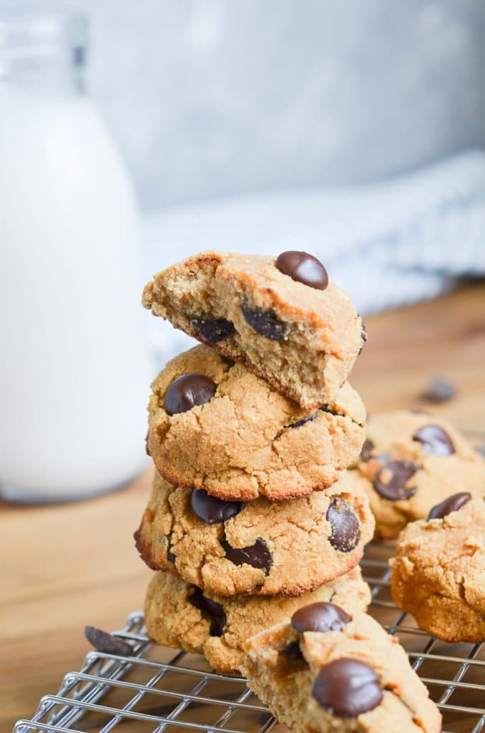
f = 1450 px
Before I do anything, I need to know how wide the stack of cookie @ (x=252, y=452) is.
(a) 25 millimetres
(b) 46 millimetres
(b) 46 millimetres

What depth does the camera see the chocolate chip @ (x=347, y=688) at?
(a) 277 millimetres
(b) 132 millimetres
(a) 277 millimetres

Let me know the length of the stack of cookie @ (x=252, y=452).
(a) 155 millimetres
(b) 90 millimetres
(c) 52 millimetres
(b) 90 millimetres

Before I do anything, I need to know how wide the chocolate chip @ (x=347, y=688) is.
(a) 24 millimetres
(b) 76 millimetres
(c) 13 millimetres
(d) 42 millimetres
(c) 13 millimetres

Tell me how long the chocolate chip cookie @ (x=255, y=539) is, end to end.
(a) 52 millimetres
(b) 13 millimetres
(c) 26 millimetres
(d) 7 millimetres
(a) 52 millimetres

